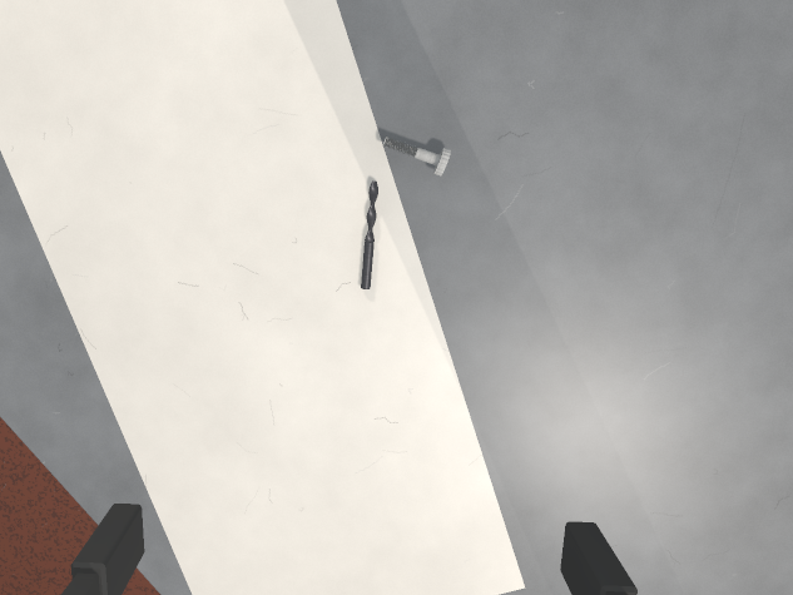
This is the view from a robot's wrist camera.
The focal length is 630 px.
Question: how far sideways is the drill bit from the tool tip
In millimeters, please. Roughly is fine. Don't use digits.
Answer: right: seven millimetres

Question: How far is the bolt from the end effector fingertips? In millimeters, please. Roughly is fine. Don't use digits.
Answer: two hundred sixty-five millimetres

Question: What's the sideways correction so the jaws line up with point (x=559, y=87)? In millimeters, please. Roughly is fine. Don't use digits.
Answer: right: one hundred six millimetres

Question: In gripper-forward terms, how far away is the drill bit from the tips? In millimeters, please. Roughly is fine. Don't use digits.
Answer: two hundred sixty-two millimetres

